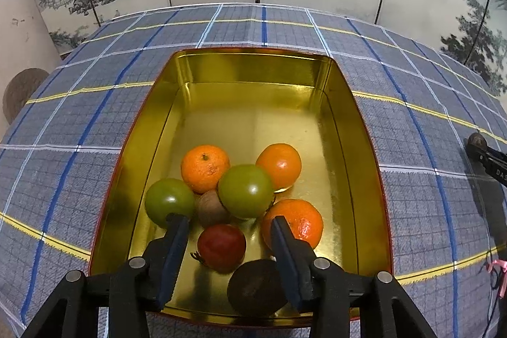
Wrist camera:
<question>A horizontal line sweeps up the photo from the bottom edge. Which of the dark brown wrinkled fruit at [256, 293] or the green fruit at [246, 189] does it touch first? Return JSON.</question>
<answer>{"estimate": "the dark brown wrinkled fruit"}</answer>
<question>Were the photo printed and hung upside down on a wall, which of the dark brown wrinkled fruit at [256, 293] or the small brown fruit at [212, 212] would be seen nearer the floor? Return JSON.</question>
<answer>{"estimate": "the small brown fruit"}</answer>
